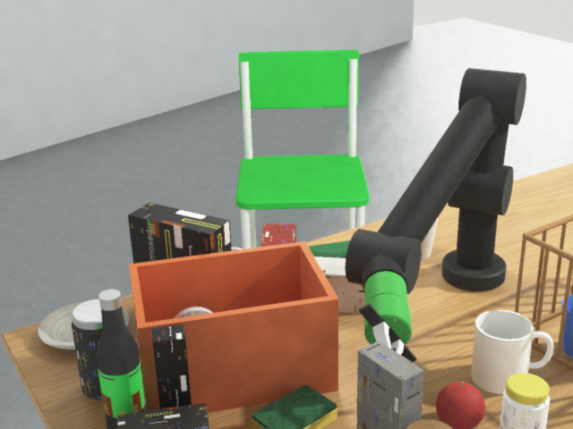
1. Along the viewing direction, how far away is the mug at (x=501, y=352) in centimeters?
Approximately 126 cm
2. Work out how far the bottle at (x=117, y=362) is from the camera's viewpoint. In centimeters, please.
Approximately 115 cm
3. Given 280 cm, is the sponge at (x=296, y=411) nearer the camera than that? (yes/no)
Yes
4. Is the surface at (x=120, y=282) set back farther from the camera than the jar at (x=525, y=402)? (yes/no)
Yes
